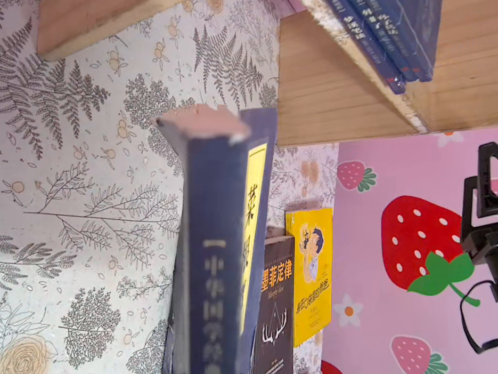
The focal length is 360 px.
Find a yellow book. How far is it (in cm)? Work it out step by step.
Position in the image: (309, 224)
Edge pixels: (308, 210), (317, 332)
Span in the image = √((317 - 308)² + (332 - 210)²) = 122 px
Physical span ≈ 20.6 cm
Depth = focal length × physical span / span in the image = 360 × 20.6 / 122 = 60.8 cm
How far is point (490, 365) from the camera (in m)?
0.59
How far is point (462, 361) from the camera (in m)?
0.61
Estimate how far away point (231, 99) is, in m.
0.48
